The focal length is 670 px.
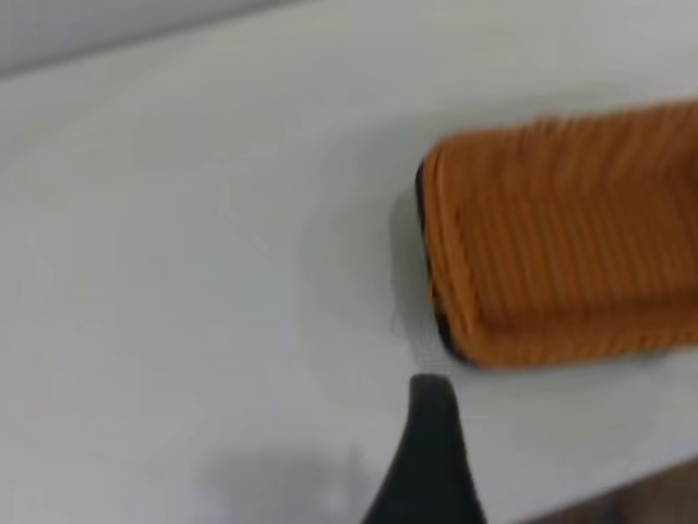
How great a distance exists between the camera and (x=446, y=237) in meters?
0.547

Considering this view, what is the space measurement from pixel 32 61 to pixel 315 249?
13.91 inches

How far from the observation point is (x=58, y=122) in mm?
670

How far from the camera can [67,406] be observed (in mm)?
601

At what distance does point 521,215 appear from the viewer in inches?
25.48

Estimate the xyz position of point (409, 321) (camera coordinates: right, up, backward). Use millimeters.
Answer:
(51, -50, -642)

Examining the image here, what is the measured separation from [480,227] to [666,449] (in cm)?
26.8

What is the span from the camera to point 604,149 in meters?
0.619

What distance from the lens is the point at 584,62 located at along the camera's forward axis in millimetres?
727

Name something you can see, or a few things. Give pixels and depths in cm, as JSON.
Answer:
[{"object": "stacked baskets", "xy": [556, 241], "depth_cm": 64.1}]

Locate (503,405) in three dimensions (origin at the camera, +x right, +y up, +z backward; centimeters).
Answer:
(13.7, -12.7, -62.7)

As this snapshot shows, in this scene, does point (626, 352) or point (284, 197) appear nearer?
point (626, 352)

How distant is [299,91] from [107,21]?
0.202m

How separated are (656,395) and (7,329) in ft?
1.988

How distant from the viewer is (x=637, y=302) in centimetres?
62.1

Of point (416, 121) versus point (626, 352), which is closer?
point (626, 352)

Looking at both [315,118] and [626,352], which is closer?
[626,352]

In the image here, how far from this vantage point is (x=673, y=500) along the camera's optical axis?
615 mm
